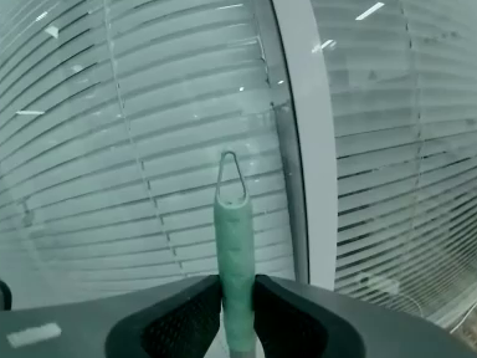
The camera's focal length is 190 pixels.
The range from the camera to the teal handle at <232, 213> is 10 centimeters.
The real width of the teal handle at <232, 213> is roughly 2 centimeters.
